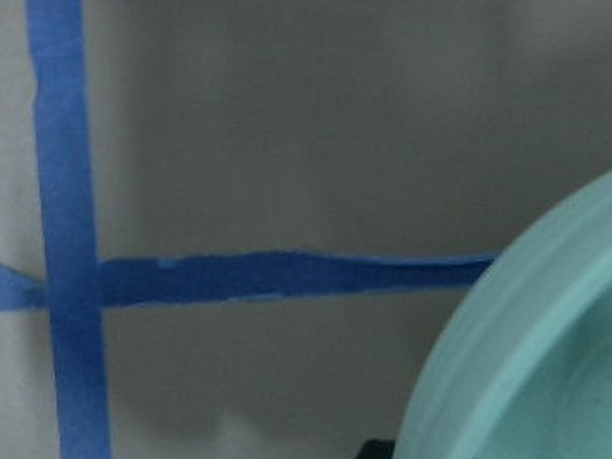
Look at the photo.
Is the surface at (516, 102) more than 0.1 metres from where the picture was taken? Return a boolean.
true

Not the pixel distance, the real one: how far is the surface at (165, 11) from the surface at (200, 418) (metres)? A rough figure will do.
Best guess: 0.08 metres.

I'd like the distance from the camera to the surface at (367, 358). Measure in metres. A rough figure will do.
About 0.17 metres.

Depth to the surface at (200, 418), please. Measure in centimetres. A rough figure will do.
About 17 centimetres.

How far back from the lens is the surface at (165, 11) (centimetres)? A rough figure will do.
Somewhere near 15 centimetres.

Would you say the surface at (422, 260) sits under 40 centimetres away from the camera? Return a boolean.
true

